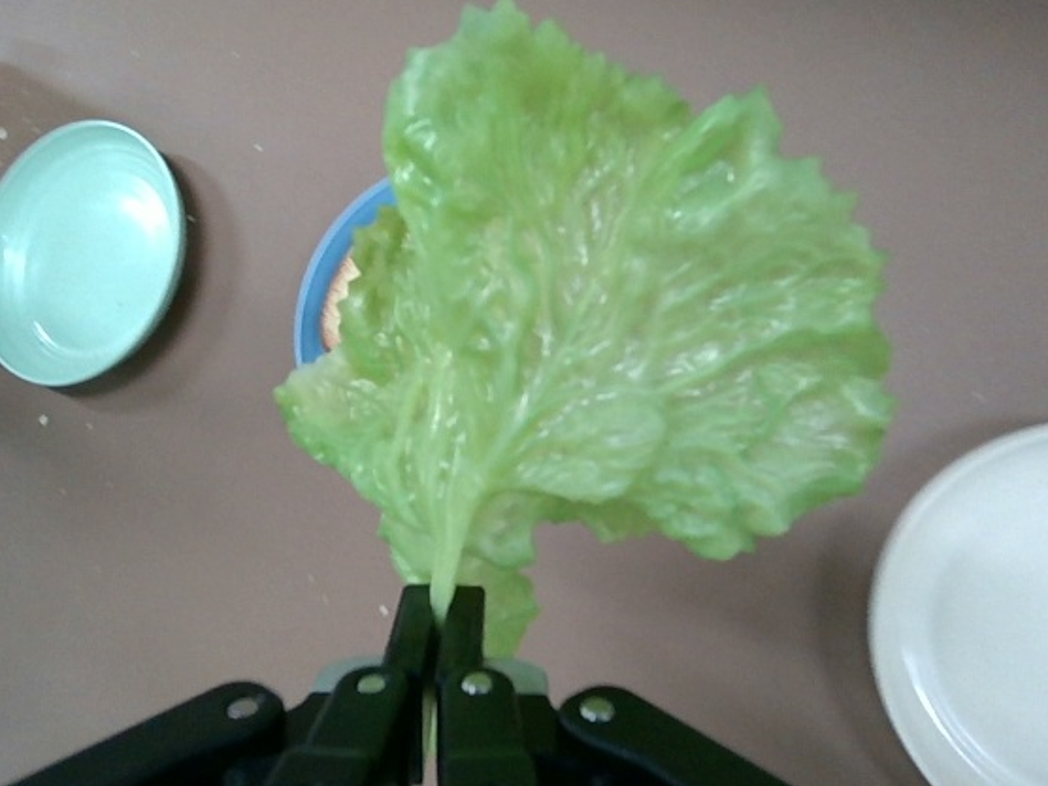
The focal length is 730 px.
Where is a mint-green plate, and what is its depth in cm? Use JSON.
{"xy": [78, 251], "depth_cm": 54.3}
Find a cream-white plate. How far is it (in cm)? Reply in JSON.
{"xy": [999, 611], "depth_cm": 33.2}
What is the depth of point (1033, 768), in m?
0.321
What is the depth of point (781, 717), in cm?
35.9
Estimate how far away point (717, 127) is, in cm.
12.5
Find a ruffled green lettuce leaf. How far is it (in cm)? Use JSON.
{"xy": [604, 366], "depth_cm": 13.1}
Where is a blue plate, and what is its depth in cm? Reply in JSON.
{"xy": [323, 279], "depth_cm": 45.2}
